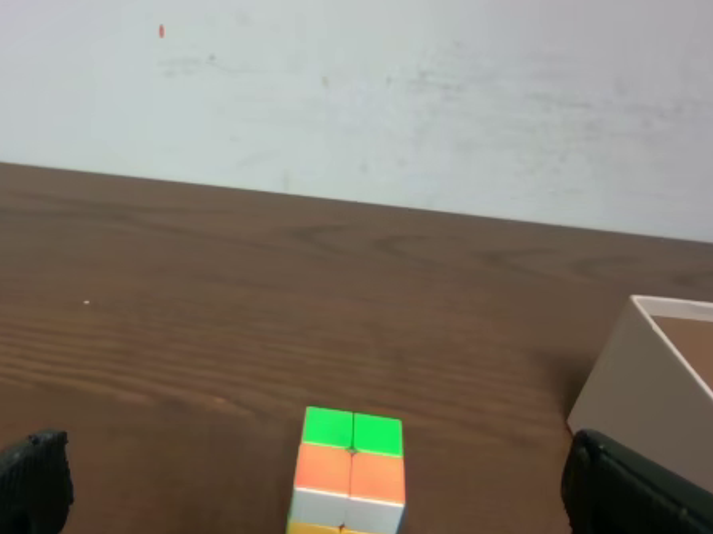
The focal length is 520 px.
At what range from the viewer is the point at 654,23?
20.26 inches

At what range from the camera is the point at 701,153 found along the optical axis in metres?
0.58

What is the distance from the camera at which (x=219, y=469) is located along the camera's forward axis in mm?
277

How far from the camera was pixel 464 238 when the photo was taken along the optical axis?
1.868ft

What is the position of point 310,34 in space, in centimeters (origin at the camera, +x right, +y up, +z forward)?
(-4.7, 23.0, 51.1)

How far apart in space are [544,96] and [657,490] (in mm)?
535

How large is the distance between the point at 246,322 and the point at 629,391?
0.25 meters

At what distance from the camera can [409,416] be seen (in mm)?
335

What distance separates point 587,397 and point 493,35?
1.170ft

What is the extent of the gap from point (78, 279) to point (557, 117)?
1.612 feet

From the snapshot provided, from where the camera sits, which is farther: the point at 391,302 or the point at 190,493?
the point at 391,302

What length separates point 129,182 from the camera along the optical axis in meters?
0.58

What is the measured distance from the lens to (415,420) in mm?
334

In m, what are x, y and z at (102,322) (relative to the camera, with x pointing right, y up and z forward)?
(-0.187, -0.041, 0.364)

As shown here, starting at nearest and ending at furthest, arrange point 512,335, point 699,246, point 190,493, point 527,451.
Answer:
point 190,493, point 527,451, point 512,335, point 699,246

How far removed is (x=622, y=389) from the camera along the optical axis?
0.29 metres

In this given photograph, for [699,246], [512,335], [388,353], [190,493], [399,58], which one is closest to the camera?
[190,493]

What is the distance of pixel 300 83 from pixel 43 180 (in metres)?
0.31

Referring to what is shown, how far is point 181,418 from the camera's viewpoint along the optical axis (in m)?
0.30

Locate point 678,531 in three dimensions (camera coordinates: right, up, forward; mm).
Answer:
(43, -35, 72)

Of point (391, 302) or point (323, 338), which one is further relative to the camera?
point (391, 302)

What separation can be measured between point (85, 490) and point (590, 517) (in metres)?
0.25

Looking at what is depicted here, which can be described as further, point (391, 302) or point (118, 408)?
point (391, 302)
